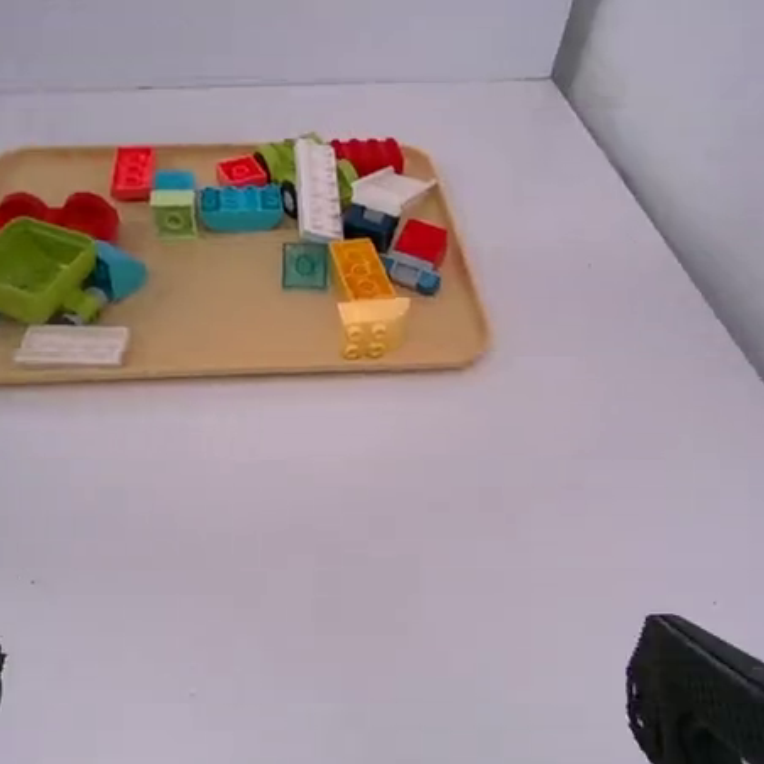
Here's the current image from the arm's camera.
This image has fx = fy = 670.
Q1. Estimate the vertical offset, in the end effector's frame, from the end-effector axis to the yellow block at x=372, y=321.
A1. 0.060 metres down.

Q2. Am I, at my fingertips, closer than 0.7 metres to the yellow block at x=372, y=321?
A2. Yep.

